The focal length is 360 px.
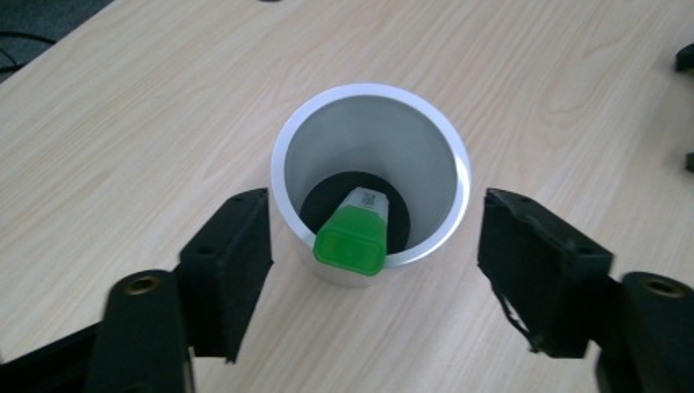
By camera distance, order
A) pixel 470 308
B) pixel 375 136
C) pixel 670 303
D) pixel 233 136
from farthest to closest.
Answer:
1. pixel 233 136
2. pixel 470 308
3. pixel 375 136
4. pixel 670 303

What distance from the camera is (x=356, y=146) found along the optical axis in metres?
0.209

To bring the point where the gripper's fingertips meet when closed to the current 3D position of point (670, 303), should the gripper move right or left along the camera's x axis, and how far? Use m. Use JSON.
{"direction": "right", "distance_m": 0.047}

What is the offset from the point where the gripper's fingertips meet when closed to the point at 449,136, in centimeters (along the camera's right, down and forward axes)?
(3.6, -3.4, 4.5)

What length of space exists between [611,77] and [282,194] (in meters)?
0.306

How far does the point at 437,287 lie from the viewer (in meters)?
0.231

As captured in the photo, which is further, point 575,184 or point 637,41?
point 637,41

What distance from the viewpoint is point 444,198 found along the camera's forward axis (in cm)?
16.8

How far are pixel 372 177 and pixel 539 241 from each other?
0.164 meters

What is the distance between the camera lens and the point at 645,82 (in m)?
0.296

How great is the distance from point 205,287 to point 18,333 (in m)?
0.228

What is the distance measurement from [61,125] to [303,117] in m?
0.216

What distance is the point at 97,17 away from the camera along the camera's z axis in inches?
11.51

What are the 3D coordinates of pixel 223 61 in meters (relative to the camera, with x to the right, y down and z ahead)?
(-0.099, -0.108, 0.282)

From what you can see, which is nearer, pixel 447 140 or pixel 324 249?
pixel 324 249

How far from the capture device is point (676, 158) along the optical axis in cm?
27.3

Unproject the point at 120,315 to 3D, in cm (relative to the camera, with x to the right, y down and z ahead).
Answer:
(-4.0, 2.1, 6.2)

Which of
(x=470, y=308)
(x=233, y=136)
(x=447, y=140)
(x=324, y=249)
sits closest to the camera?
(x=324, y=249)

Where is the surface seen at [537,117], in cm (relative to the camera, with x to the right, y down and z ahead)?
(15.0, -6.3, 27.9)

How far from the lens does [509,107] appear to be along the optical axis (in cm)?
28.0

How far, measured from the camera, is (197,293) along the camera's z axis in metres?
0.072

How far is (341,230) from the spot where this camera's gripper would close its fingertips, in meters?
0.014

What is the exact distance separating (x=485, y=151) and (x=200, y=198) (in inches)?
8.21

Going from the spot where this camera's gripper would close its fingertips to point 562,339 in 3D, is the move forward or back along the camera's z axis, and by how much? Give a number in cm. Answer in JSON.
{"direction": "back", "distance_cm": 3.8}

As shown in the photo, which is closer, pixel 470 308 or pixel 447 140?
pixel 447 140

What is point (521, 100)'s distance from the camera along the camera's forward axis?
283 millimetres

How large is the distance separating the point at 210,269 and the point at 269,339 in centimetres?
16.4
